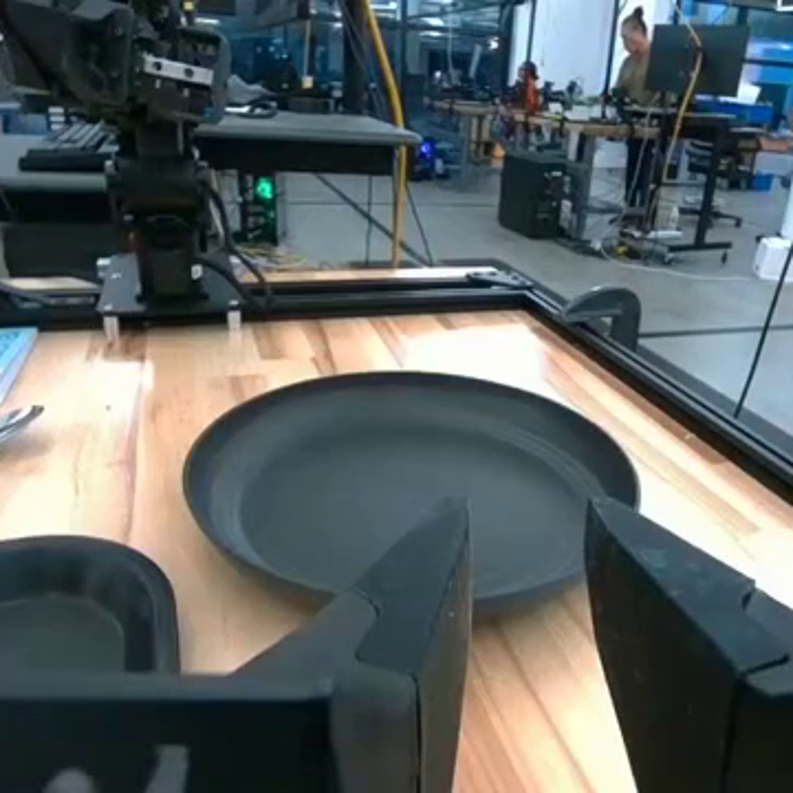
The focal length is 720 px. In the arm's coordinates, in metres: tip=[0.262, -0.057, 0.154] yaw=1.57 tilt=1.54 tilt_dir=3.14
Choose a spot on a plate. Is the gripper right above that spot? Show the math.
Plate: pixel (408, 476)
Where the gripper would land: below the image
Error right in the image ≈ -0.037 m
Error up in the image ≈ 0.299 m
Image right, in the arm's axes = (cos(yaw), sin(yaw)) = (cos(1.57), sin(1.57)) = (0.001, 1.000)
Image up, in the arm's axes = (-sin(yaw), cos(yaw)) = (-1.000, 0.001)
Move = error right × image right + error up × image up = -0.037 × (0.001, 1.000) + 0.299 × (-1.000, 0.001) = (-0.299, -0.037) m
Target = tip + move = (0.262, -0.057) + (-0.299, -0.037) = (-0.037, -0.094) m
Distance to move = √((-0.299)² + (-0.037)²) = 0.301 m
Lined up (within 0.02 m)? 0.301 ≥ 0.02, so no
